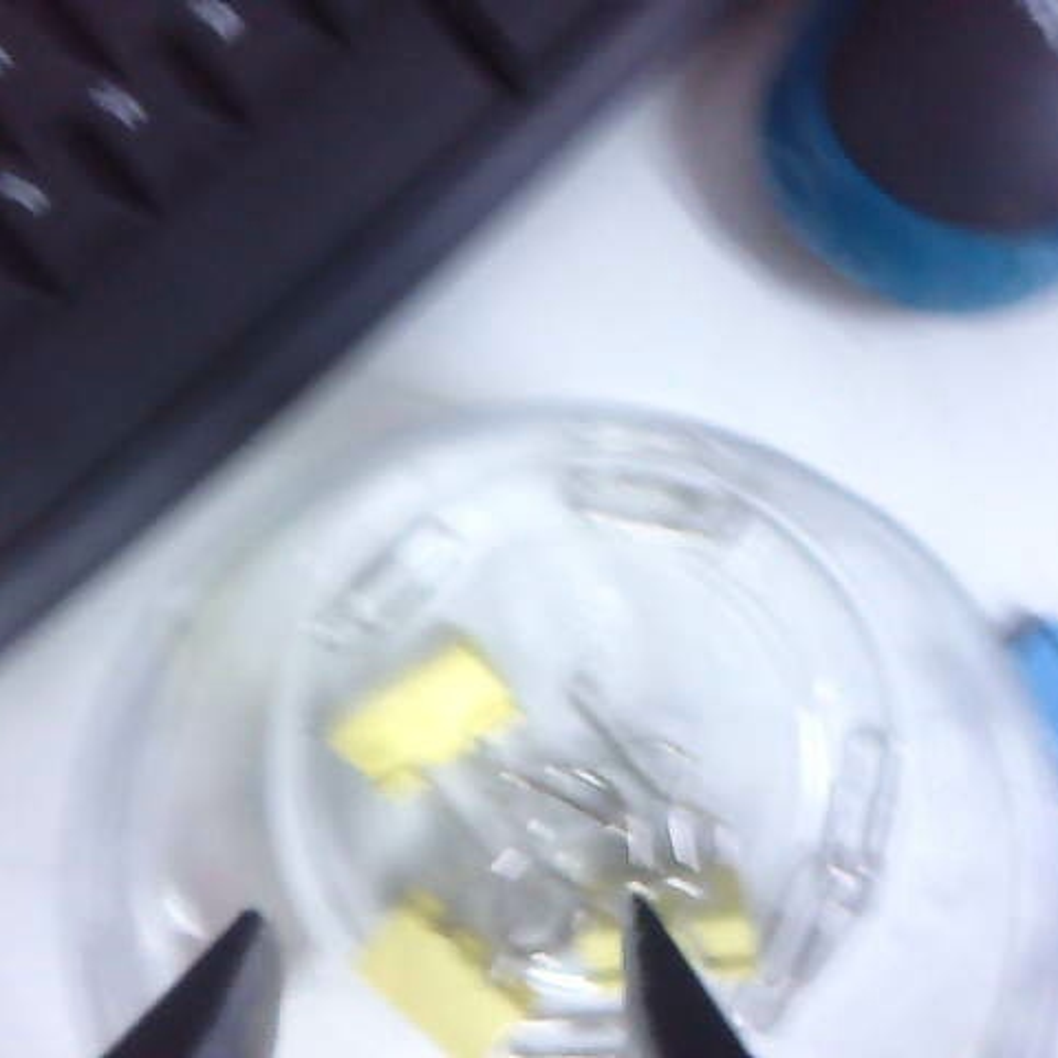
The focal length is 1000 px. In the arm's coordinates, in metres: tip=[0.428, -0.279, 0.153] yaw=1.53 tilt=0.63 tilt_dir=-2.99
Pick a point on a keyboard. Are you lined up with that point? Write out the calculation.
Keyboard: at (117, 219)
Where the gripper would land if it went straight down: (541, 815)
Gap right in the image ≈ -0.061 m
Gap up in the image ≈ 0.088 m
Image right, in the arm's axes = (cos(yaw), sin(yaw)) = (cos(1.53), sin(1.53)) = (0.041, 0.999)
Image up, in the arm's axes = (-sin(yaw), cos(yaw)) = (-0.999, 0.041)
Move = gap right × image right + gap up × image up = -0.061 × (0.041, 0.999) + 0.088 × (-0.999, 0.041) = (-0.090, -0.057) m
New position = tip + move = (0.428, -0.279) + (-0.090, -0.057) = (0.338, -0.336) m
Length of the move = √((-0.090)² + (-0.057)²) = 0.107 m
Lined up (within 0.02 m)? 0.107 ≥ 0.02, so no
